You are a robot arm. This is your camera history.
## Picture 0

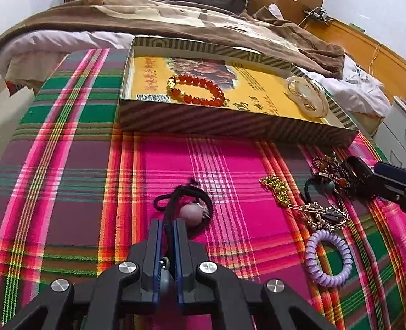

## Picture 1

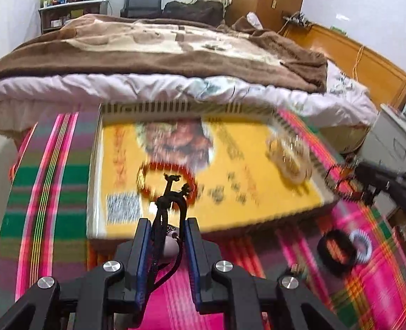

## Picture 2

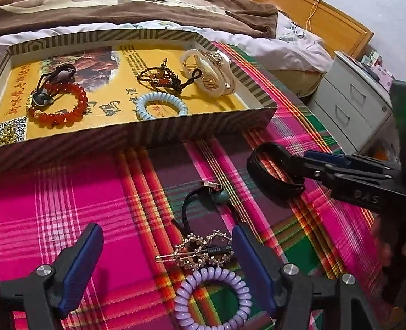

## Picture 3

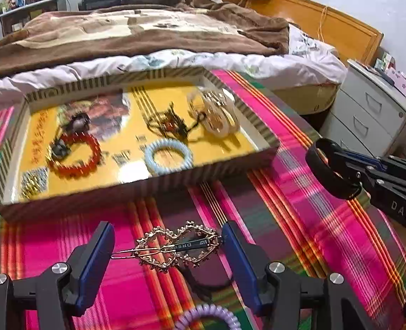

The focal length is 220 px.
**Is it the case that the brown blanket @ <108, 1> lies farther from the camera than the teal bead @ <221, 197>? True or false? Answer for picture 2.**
True

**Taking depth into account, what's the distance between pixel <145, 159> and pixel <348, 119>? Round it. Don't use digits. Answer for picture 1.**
One hundred two centimetres

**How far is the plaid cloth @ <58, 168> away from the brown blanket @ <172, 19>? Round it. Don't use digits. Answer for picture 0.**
Ninety-eight centimetres

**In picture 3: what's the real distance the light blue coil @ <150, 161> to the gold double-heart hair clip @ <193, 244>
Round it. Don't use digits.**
Thirteen centimetres

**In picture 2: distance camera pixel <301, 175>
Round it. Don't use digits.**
Twenty centimetres

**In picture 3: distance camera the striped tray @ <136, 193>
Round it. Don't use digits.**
Twenty centimetres

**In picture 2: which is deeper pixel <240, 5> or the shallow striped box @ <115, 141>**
Pixel <240, 5>

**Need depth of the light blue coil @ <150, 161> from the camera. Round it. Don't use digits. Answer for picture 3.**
Twenty-three centimetres

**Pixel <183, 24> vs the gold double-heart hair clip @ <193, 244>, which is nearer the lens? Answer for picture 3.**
The gold double-heart hair clip @ <193, 244>

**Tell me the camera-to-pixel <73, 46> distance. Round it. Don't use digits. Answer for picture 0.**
Fifty centimetres

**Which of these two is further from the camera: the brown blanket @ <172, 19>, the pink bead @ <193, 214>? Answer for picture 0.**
The brown blanket

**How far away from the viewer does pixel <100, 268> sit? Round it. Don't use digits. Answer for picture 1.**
Seven centimetres

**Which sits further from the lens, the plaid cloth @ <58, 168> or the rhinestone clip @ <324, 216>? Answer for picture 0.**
The rhinestone clip

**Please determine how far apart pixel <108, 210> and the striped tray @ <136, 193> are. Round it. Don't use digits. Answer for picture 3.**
Three centimetres

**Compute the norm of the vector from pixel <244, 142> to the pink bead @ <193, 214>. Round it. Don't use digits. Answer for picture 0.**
Eleven centimetres

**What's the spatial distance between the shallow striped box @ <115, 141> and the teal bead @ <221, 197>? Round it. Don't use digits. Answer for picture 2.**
Ten centimetres

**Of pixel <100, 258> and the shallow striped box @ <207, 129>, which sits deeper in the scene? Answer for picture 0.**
The shallow striped box @ <207, 129>

